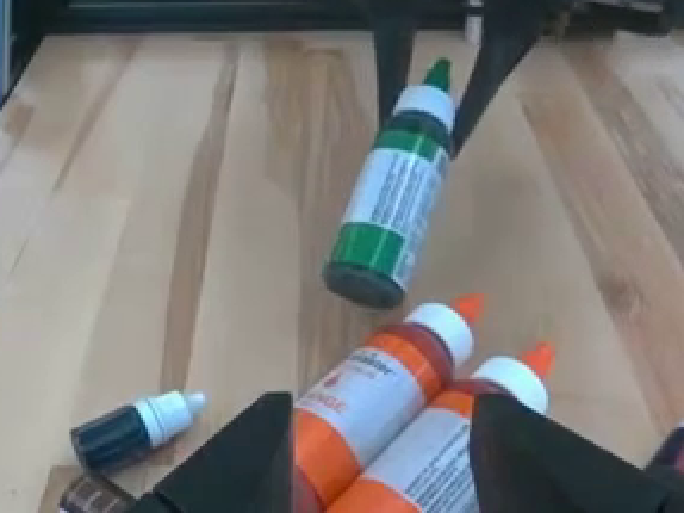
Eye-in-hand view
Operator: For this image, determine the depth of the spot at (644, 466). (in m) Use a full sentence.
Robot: From the viewpoint of this photo, the spot at (644, 466) is 0.28 m away.
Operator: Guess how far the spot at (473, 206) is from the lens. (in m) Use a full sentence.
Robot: The spot at (473, 206) has a depth from the camera of 0.40 m.
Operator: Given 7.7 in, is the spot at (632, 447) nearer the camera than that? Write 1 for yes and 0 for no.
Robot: 0
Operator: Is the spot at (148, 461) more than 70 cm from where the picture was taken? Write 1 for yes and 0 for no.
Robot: 0
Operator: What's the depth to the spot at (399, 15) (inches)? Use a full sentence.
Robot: The spot at (399, 15) sits 13 in from the camera.
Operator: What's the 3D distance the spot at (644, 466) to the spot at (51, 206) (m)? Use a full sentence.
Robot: The vector from the spot at (644, 466) to the spot at (51, 206) has a length of 0.30 m.
